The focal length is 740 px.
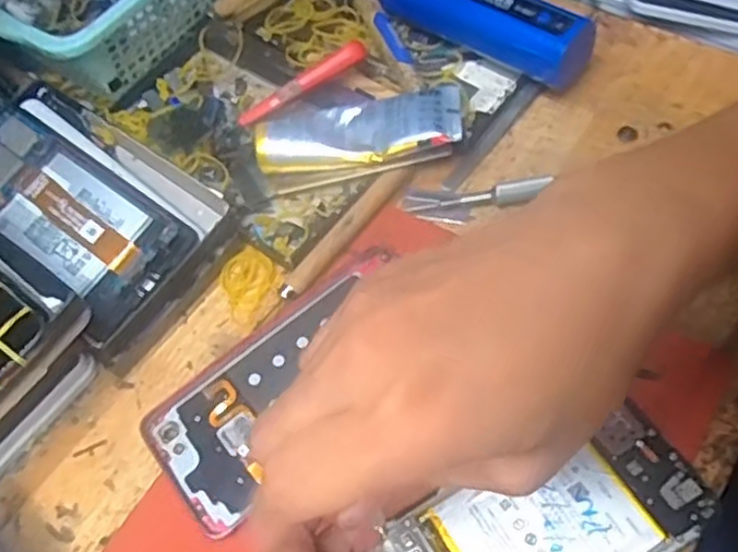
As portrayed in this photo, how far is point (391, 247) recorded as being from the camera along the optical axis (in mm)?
394

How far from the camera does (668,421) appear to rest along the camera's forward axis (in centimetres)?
33.0

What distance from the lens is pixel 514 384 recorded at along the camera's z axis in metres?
0.20

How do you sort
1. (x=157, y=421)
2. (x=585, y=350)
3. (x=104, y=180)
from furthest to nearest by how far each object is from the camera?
(x=104, y=180)
(x=157, y=421)
(x=585, y=350)

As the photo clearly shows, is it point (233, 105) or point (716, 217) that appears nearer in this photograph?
point (716, 217)

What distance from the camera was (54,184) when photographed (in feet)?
1.31

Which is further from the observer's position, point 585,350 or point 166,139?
point 166,139

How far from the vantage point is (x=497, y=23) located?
0.41 m

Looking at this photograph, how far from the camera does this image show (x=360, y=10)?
1.534 feet

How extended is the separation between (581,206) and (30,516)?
0.29m

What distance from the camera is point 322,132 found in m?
0.41

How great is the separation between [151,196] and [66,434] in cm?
13.3

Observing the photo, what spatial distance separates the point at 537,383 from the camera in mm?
206

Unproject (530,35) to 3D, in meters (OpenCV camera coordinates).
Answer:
(0.087, -0.130, 0.401)

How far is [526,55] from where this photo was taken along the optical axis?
1.331ft

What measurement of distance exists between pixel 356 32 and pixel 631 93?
0.569 ft

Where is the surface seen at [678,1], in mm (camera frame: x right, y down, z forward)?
(188, -167, 456)

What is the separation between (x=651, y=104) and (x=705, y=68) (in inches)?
1.60

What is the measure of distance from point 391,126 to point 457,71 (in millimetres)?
83

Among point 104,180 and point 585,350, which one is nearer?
point 585,350

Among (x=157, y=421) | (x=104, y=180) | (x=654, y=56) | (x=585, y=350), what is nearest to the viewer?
(x=585, y=350)

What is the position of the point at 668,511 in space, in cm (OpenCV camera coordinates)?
(12.3, 9.6, 30.6)

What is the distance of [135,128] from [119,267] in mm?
109
